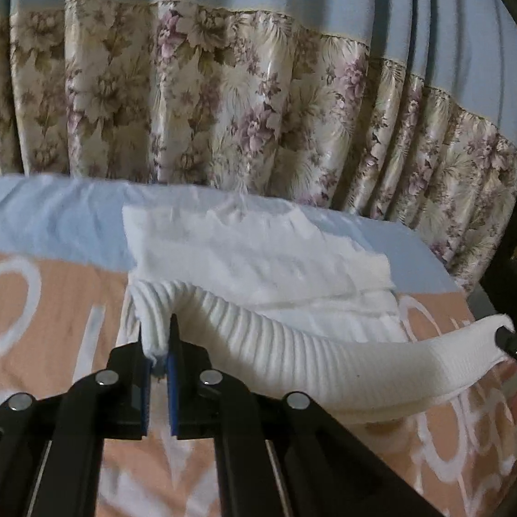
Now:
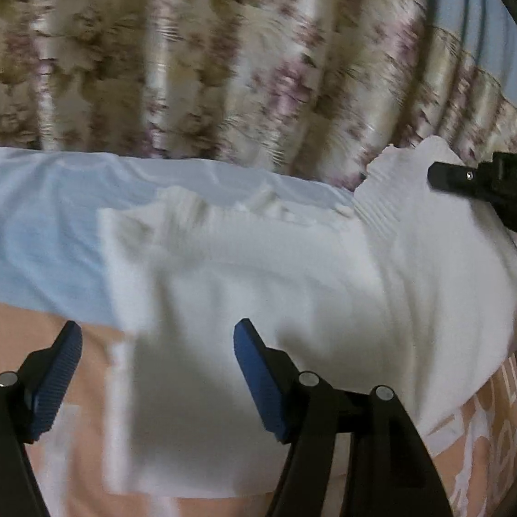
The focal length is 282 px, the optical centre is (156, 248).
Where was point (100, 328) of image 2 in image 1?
[122, 274]
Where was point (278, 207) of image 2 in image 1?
[237, 212]
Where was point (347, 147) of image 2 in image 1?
[310, 172]
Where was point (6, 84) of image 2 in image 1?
[42, 125]
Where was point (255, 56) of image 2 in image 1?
[232, 106]
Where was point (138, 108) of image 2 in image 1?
[144, 148]
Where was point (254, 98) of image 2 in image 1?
[232, 139]
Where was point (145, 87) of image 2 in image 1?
[149, 133]
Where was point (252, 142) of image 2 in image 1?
[232, 173]
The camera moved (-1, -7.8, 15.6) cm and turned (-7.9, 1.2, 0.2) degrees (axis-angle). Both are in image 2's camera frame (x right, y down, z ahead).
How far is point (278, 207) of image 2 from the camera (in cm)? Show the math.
Same point in image 1: (237, 212)
Lens distortion: too large to triangulate
Estimated depth ≈ 30.8 cm
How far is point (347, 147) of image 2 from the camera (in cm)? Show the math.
Same point in image 1: (310, 172)
Lens distortion: too large to triangulate
Estimated depth ≈ 47.7 cm
